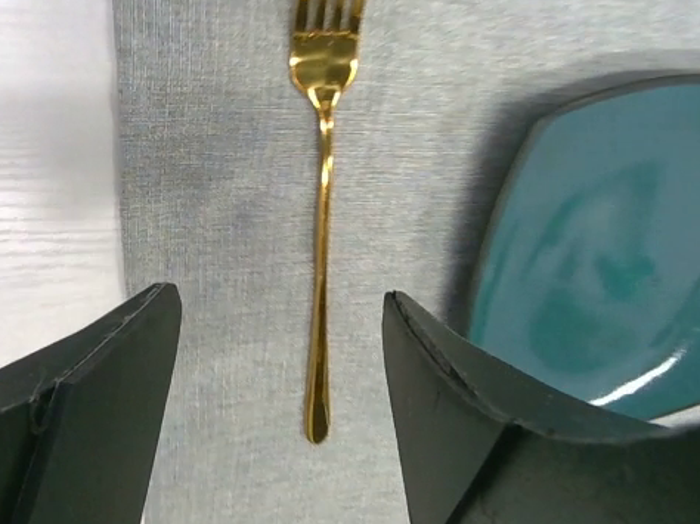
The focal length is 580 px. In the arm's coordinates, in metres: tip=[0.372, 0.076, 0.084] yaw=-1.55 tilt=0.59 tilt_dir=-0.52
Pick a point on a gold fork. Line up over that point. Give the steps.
Gold fork: pixel (322, 62)
Spot straight below the gripper: (227, 215)
Offset right in the image ≈ 0.033 m
Offset up in the image ≈ 0.052 m
Image right, in the arm's axes = (cos(yaw), sin(yaw)) = (cos(-1.55), sin(-1.55)) = (0.021, -1.000)
Image up, in the arm's axes = (-sin(yaw), cos(yaw)) = (1.000, 0.021)
Move = offset right × image right + offset up × image up = 0.033 × (0.021, -1.000) + 0.052 × (1.000, 0.021) = (0.053, -0.032) m
New position = tip + move = (0.372, 0.076) + (0.053, -0.032) = (0.425, 0.044) m
Length of the move = √(0.053² + (-0.032)²) = 0.062 m
Lined up before moving (within 0.02 m)? 0.062 ≥ 0.02, so no
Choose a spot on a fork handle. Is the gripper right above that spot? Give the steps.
Fork handle: pixel (319, 397)
Spot straight below the gripper: (227, 215)
Offset right in the image ≈ 0.038 m
Offset up in the image ≈ -0.091 m
Image right, in the arm's axes = (cos(yaw), sin(yaw)) = (cos(-1.55), sin(-1.55)) = (0.021, -1.000)
Image up, in the arm's axes = (-sin(yaw), cos(yaw)) = (1.000, 0.021)
Move = offset right × image right + offset up × image up = 0.038 × (0.021, -1.000) + (-0.091) × (1.000, 0.021) = (-0.090, -0.040) m
New position = tip + move = (0.372, 0.076) + (-0.090, -0.040) = (0.282, 0.036) m
Length of the move = √((-0.090)² + (-0.040)²) = 0.098 m
Lined up (within 0.02 m)? 0.098 ≥ 0.02, so no
